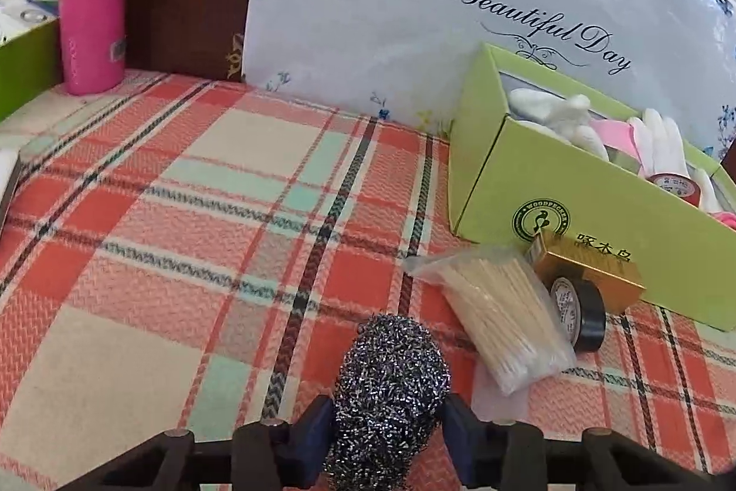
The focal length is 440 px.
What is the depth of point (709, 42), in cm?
26.1
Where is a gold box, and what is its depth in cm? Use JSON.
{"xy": [601, 276], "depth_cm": 24.5}
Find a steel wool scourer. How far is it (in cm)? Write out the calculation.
Position in the image: (390, 399)
Opposite edges: (333, 395), (435, 428)
Apparent size = sqrt((435 - 333)**2 + (428 - 395)**2) = 107 px
True size ~ 3.6 cm
Depth = focal length * true size / apparent size = 440 * 3.6 / 107 = 14.8 cm
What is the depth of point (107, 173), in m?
0.223
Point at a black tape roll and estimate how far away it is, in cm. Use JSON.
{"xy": [580, 312], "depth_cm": 21.9}
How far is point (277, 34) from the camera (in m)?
0.315
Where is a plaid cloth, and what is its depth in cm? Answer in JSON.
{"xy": [162, 253], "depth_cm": 20.0}
